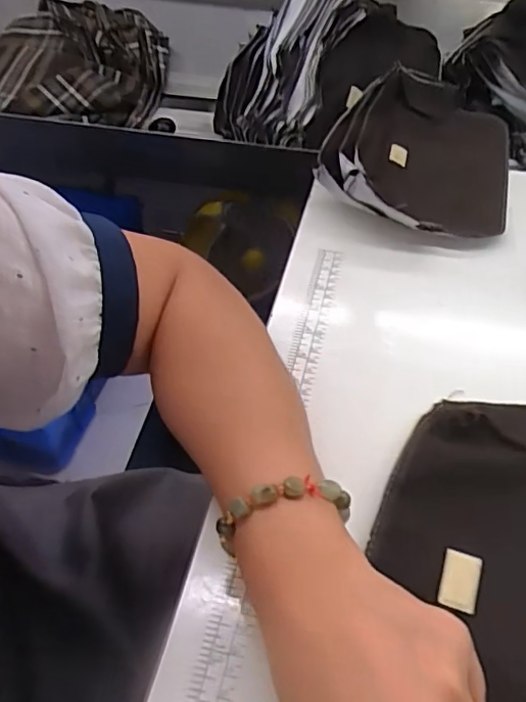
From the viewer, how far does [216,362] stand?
0.337 metres

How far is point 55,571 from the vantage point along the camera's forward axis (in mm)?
455

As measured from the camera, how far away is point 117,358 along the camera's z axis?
35.9 cm

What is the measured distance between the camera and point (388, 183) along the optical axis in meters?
0.558

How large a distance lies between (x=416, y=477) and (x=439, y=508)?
0.022 meters

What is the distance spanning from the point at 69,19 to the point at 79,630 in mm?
764

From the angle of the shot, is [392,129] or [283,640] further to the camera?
[392,129]

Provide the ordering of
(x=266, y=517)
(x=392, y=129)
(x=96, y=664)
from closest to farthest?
(x=266, y=517), (x=96, y=664), (x=392, y=129)

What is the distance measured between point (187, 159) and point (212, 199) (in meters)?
0.231

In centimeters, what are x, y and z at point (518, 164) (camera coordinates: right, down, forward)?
(26.0, -19.1, 57.8)

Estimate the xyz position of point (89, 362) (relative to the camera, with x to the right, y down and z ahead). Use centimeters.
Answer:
(-9.6, 0.6, 32.1)

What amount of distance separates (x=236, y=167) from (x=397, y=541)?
47.2 cm

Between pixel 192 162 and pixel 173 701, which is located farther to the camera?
pixel 192 162

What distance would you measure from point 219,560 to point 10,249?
0.652ft

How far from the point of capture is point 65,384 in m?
0.309

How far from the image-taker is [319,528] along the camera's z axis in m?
0.276

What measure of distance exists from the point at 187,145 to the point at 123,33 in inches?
10.57

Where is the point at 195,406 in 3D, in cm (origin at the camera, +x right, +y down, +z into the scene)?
(-3.9, 3.2, 33.6)

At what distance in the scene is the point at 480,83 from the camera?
2.207 feet

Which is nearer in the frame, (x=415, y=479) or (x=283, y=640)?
(x=283, y=640)

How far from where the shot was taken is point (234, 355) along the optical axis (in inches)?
13.54

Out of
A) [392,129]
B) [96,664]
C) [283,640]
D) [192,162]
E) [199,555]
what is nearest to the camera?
[283,640]

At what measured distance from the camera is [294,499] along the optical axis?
283mm
